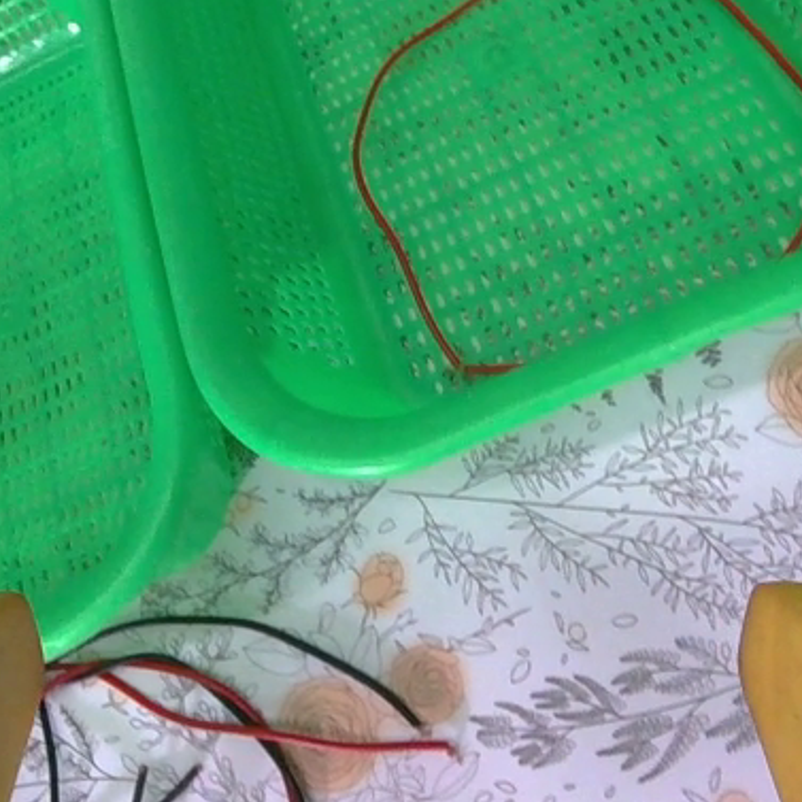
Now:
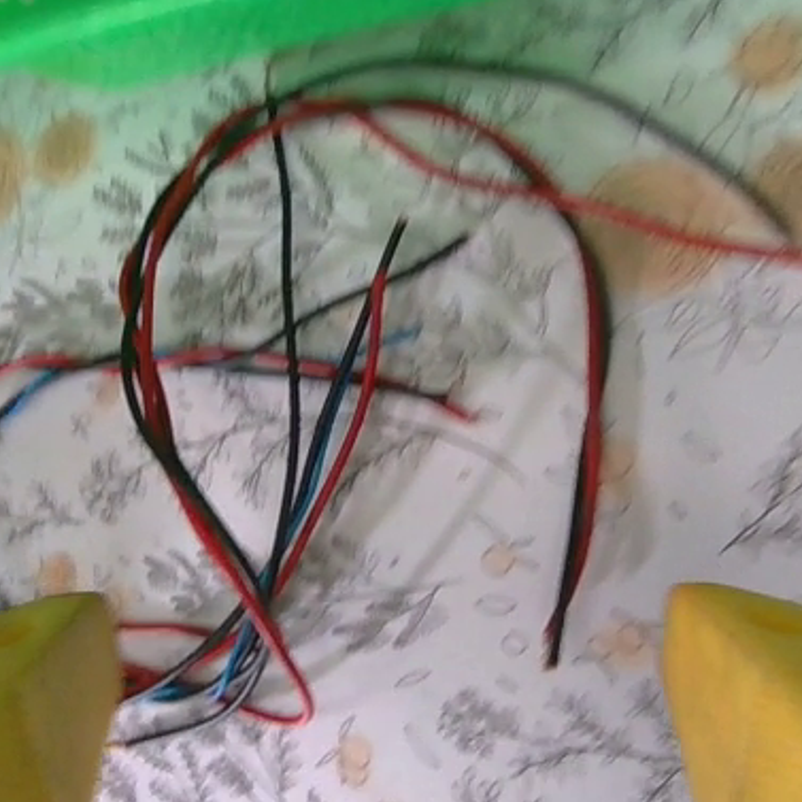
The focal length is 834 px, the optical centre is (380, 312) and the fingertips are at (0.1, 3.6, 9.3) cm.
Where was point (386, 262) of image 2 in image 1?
out of view
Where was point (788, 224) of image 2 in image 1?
[416, 716]
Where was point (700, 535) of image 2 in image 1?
out of view
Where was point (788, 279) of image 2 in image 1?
[426, 760]
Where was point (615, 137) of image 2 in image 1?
[290, 662]
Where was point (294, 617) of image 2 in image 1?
out of view
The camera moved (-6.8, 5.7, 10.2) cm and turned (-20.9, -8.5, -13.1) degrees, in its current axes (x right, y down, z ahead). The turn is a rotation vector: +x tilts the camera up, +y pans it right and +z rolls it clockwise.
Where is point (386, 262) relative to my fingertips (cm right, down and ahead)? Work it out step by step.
In image 1: out of view, so can't triangulate
Depth ~ 25.0 cm
Right of the camera = (x - centre x) * depth / focal length = (386 - 380) * 25.0 / 834 = 0.2 cm
Down from the camera = (y - centre y) * depth / focal length = (262 - 312) * 25.0 / 834 = -1.5 cm
From the fingertips = (right, down, depth) - fingertips = (0.2, -1.5, 25.0) - (0.1, 3.6, 9.3) = (0.1, -5.1, 15.7) cm
Between the fingers? no
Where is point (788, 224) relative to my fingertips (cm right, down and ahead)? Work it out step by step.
In image 1: (416, 716)
Lens distortion: small
With the camera's turn undone = (416, 716) rotated by (20.9, 8.5, 13.1) degrees = (480, 400)
Shift in x = 480 - 788 = -308 px
Pixels from centre = 480 - 380 = 100 px
Depth = (focal length * move right - pixels from centre * move ahead) / shift = (834 * (-6.8) - 100 * 10.2) / (-308) = (-5671.2 - 1020) / (-308) = -6691.2 / (-308) = 21.7 cm
Right of the camera = (x - centre x) * depth / focal length = (788 - 380) * 21.7 / 834 = 10.6 cm
Down from the camera = (y - centre y) * depth / focal length = (224 - 312) * 21.7 / 834 = -2.3 cm
From the fingertips = (right, down, depth) - fingertips = (10.6, -2.3, 21.7) - (0.1, 3.6, 9.3) = (10.5, -5.9, 12.4) cm
Between the fingers? no
